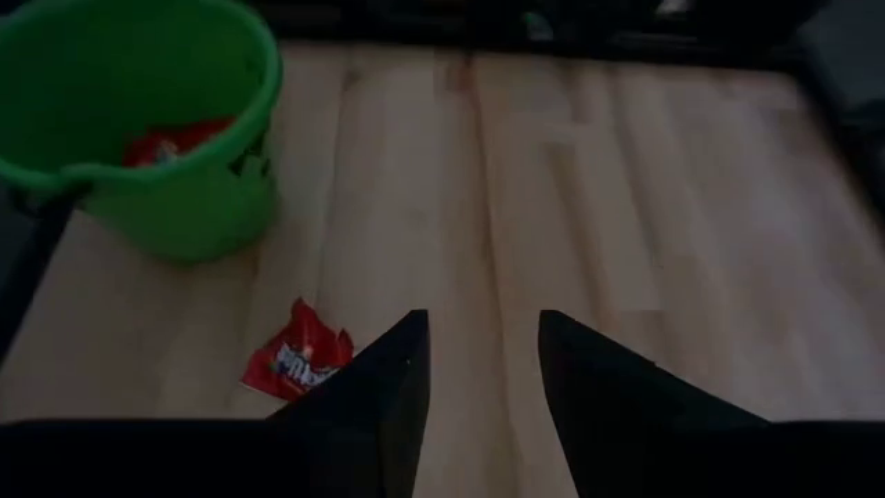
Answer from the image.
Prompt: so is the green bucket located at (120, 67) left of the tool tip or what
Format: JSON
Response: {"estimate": true}

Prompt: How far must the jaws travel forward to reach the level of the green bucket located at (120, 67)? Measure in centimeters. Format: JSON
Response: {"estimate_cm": 22.9}

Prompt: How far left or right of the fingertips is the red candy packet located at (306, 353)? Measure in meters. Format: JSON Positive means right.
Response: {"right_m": -0.103}

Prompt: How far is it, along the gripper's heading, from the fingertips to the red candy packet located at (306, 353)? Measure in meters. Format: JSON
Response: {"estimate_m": 0.158}

